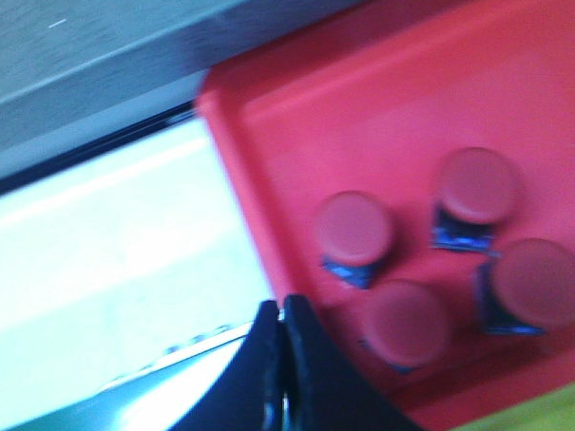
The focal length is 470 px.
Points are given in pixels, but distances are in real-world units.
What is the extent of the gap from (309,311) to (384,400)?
0.111 ft

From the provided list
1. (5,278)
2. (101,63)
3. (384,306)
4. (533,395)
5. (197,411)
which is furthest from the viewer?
(5,278)

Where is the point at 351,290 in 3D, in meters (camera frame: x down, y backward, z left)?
(0.046, -0.291, -0.039)

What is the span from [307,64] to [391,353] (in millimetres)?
211

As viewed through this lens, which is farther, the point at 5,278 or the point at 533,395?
the point at 5,278

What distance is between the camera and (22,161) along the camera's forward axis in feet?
1.12

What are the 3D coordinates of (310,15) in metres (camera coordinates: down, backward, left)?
(-0.121, -0.283, -0.014)

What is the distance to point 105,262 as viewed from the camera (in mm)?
326

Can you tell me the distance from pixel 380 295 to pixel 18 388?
0.826 ft

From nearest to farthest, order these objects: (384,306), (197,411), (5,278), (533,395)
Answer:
(197,411), (384,306), (533,395), (5,278)

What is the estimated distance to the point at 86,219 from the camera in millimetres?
339

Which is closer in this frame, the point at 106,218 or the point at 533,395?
the point at 533,395

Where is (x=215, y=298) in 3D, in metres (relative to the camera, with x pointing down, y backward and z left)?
(0.054, -0.306, 0.047)

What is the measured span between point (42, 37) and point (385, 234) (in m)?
0.23

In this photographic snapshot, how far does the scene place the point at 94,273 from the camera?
1.067ft

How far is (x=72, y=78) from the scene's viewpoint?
0.26m

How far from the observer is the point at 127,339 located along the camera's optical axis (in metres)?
0.31

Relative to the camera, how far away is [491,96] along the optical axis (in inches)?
12.29

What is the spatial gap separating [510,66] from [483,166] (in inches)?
5.24

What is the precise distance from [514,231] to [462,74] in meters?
0.11

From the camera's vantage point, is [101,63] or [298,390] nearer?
[298,390]

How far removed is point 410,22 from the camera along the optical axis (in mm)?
330

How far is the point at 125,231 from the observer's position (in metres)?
0.33
